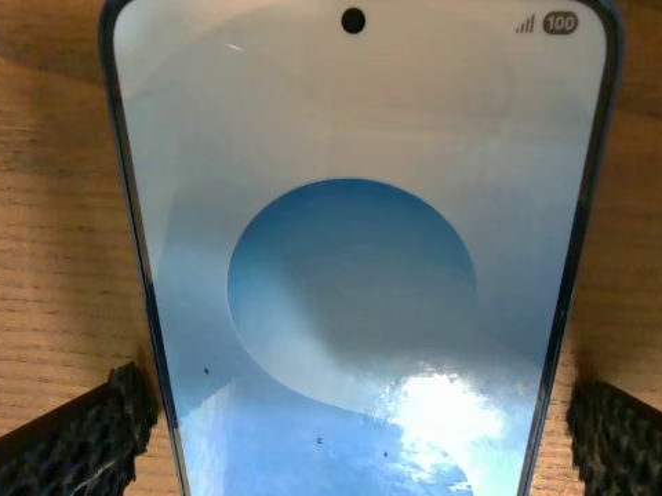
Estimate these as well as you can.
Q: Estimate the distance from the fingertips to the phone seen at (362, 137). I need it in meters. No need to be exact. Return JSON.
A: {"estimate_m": 0.06}
